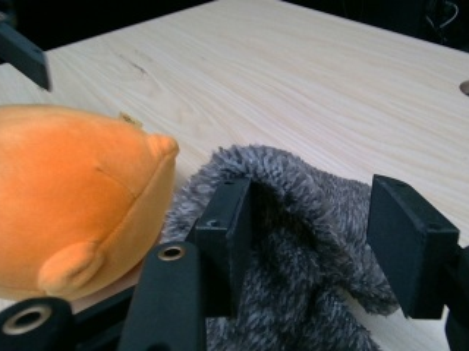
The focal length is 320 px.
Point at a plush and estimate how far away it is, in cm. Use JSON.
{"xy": [71, 171], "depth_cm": 16.4}
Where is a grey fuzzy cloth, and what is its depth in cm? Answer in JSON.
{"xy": [312, 261], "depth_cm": 14.2}
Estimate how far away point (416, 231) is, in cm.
7.2
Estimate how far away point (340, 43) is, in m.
0.48
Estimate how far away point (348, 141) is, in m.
0.31
